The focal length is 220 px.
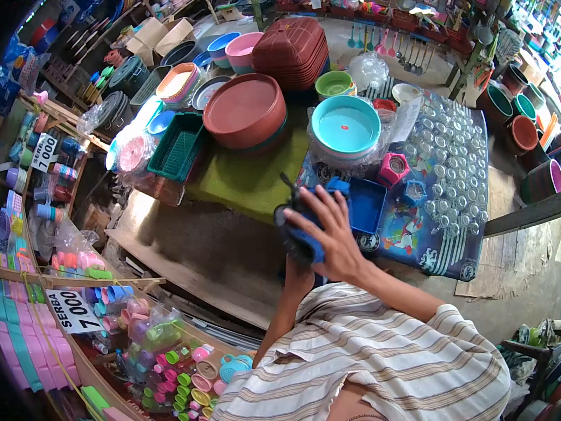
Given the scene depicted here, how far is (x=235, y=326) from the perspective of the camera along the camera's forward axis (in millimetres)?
1256

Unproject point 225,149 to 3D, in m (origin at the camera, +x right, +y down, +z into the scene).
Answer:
(-0.318, -0.345, 1.184)

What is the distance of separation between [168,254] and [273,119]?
153.9cm

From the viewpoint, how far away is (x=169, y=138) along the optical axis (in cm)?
116.1

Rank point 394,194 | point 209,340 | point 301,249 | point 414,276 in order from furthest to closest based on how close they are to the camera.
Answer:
point 414,276, point 394,194, point 209,340, point 301,249

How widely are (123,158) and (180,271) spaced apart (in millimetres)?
989

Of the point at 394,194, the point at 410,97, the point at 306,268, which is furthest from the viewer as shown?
the point at 410,97

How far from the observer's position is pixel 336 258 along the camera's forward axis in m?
0.34

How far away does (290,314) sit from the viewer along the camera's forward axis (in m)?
0.42

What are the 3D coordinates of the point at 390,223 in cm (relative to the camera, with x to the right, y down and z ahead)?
(50.1, 6.3, 90.4)

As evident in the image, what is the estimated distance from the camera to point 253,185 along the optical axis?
3.485ft

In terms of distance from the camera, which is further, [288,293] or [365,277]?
[288,293]

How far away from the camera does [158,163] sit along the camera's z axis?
1125 millimetres

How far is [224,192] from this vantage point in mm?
1102

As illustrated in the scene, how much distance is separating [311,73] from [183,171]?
0.81 meters

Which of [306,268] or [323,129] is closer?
[306,268]

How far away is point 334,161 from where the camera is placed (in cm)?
88.2

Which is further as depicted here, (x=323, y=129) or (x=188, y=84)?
(x=188, y=84)

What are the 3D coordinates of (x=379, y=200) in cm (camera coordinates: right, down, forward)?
(43.3, -4.4, 88.1)

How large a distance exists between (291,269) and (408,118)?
96.2cm

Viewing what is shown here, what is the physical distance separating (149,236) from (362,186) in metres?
1.93

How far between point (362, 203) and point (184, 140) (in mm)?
1059

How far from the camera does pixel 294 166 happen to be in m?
1.05
